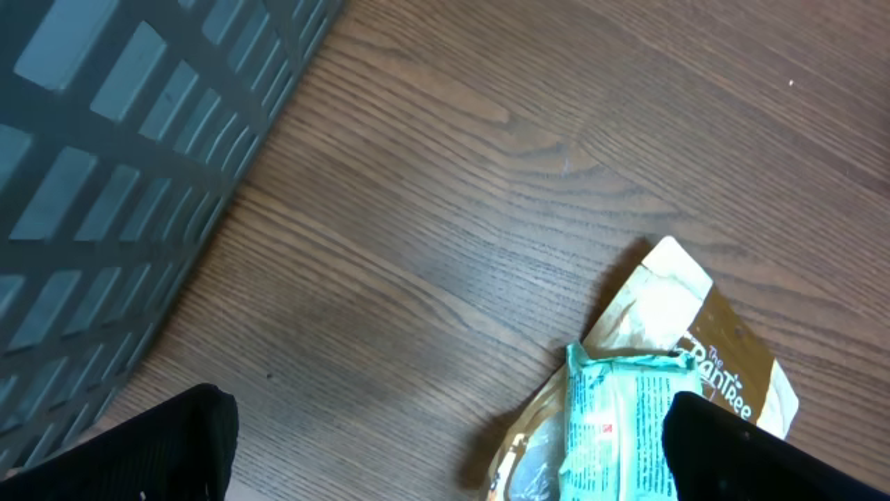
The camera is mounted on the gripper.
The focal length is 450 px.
Q1. Must the end effector translate rightward to align with the packet at <669, 313>? Yes or no?
A1. Yes

Q2. From the tips of the fingers, how far forward along the approach axis is the packet at <669, 313>, in millimetres? Leave out the unit.
A2. 153

